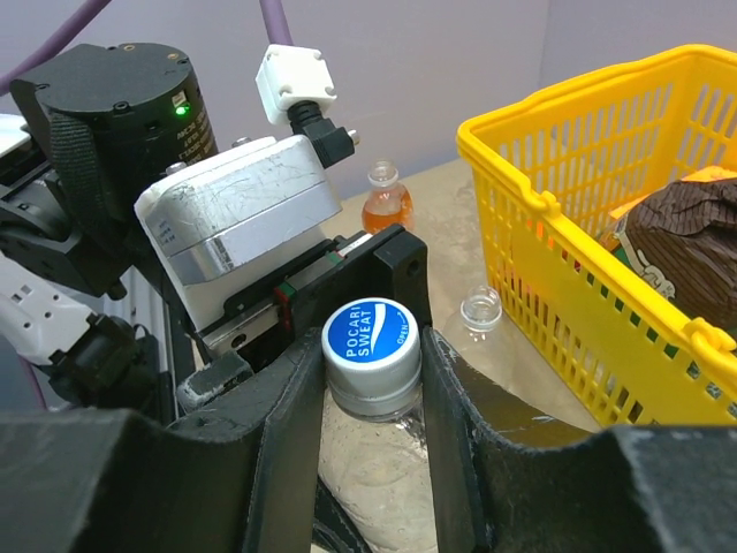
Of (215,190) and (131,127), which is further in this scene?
(131,127)

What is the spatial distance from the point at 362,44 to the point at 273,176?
0.646m

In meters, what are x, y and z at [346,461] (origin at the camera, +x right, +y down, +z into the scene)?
(-0.011, 0.061, 0.155)

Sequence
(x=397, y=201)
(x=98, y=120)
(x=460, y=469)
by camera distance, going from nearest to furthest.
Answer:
(x=460, y=469)
(x=98, y=120)
(x=397, y=201)

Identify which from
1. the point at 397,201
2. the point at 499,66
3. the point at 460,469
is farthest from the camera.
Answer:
the point at 499,66

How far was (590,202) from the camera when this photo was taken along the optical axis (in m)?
0.575

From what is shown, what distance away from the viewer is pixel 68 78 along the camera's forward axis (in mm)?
163

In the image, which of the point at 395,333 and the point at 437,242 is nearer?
the point at 395,333

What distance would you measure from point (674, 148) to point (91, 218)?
625 mm

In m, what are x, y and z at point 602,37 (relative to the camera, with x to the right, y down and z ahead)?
(0.335, -0.366, 0.665)

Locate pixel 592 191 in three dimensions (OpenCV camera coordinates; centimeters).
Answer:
(27.0, -11.5, 56.5)

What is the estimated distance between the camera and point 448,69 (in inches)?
29.44

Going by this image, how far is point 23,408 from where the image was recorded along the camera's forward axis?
1.905 feet

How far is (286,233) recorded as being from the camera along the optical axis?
113 mm

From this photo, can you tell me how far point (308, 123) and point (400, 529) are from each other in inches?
5.54

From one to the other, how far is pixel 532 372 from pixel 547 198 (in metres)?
0.247

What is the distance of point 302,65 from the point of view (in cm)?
13.4

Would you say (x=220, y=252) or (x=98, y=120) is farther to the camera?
(x=98, y=120)

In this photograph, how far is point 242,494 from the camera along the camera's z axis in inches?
2.30

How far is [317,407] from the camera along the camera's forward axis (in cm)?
12.0

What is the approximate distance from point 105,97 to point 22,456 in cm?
16.1

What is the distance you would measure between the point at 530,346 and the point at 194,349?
44.1cm

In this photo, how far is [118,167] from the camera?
16.7 centimetres
